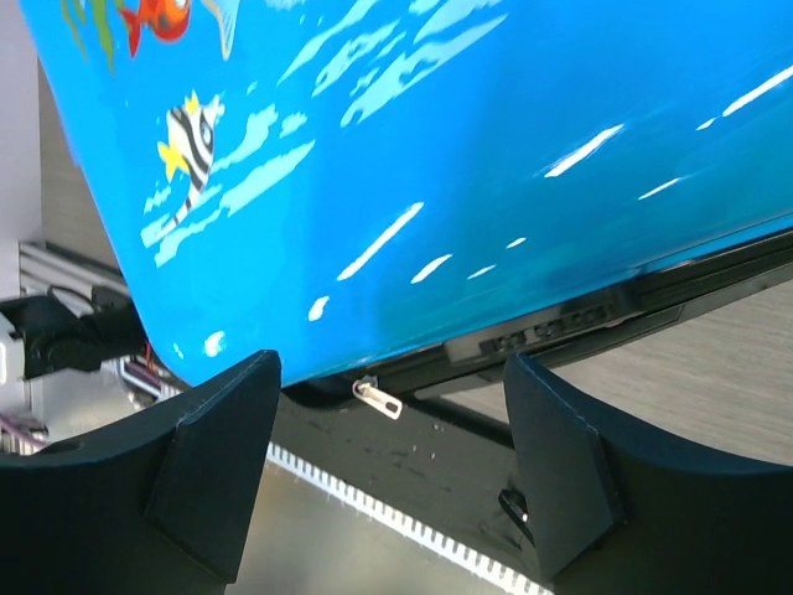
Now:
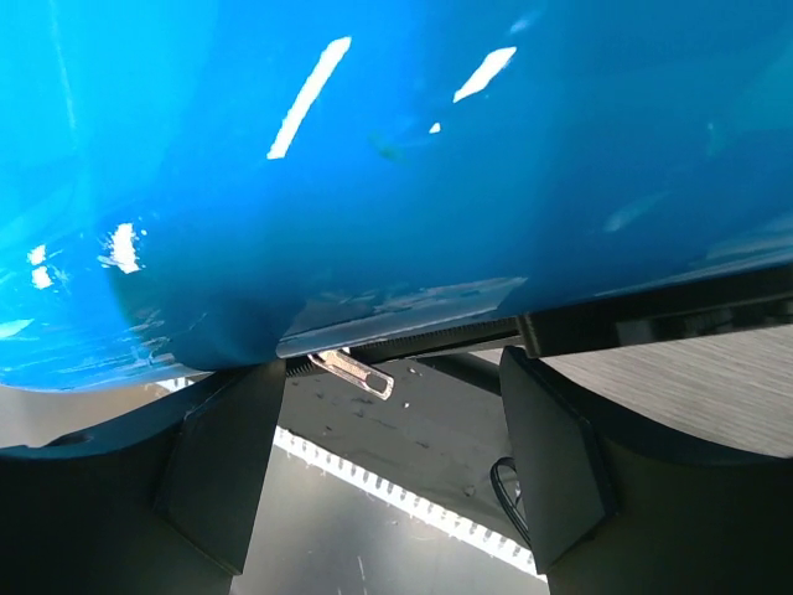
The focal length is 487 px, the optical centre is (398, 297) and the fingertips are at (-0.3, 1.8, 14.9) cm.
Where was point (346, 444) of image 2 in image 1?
[387, 491]
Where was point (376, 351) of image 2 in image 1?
[395, 389]
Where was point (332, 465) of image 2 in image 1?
[377, 511]
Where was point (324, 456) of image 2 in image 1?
[370, 503]
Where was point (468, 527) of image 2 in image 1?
[487, 564]
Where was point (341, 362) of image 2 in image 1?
[372, 394]
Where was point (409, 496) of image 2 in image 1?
[438, 537]
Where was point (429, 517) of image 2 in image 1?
[455, 556]
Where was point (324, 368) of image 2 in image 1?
[361, 400]
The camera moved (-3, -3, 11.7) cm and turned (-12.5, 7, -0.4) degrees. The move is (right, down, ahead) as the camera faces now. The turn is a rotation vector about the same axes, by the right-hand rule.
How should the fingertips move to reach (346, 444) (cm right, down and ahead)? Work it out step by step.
Match in image 1: (387, 491)
Lens distortion: small
Without the rotation = (387, 491) rotated by (12.5, -7, 0.4) degrees = (328, 377)
Disparity in y = 377 - 444 = -67 px
Pixels from centre = 377 - 297 = 80 px
Depth = (focal length * move down - pixels from centre * move ahead) / disparity = (487 * (-3) - 80 * 11.7) / (-67) = (-1461 - 936) / (-67) = -2397 / (-67) = 35.8 cm
Right of the camera = (x - centre x) * depth / focal length = (346 - 398) * 35.8 / 487 = -3.8 cm
Down from the camera = (y - centre y) * depth / focal length = (444 - 297) * 35.8 / 487 = 10.8 cm
From the fingertips = (right, down, depth) - fingertips = (-3.8, 10.8, 35.8) - (-0.3, 1.8, 14.9) = (-3.5, 9.0, 20.9) cm
If I closed now, would that point be between the fingertips? no
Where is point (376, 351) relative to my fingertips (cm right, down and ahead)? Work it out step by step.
Match in image 1: (395, 389)
Lens distortion: small
Without the rotation = (395, 389) rotated by (12.5, -7, 0.4) degrees = (335, 282)
Disparity in y = 282 - 351 = -69 px
Pixels from centre = 282 - 297 = -15 px
Depth = (focal length * move down - pixels from centre * move ahead) / disparity = (487 * (-3) - (-15) * 11.7) / (-69) = (-1461 - (-175.5)) / (-69) = -1285.5 / (-69) = 18.6 cm
Right of the camera = (x - centre x) * depth / focal length = (376 - 398) * 18.6 / 487 = -0.8 cm
Down from the camera = (y - centre y) * depth / focal length = (351 - 297) * 18.6 / 487 = 2.1 cm
From the fingertips = (right, down, depth) - fingertips = (-0.8, 2.1, 18.6) - (-0.3, 1.8, 14.9) = (-0.5, 0.3, 3.7) cm
If I closed now, would that point be between the fingertips? no
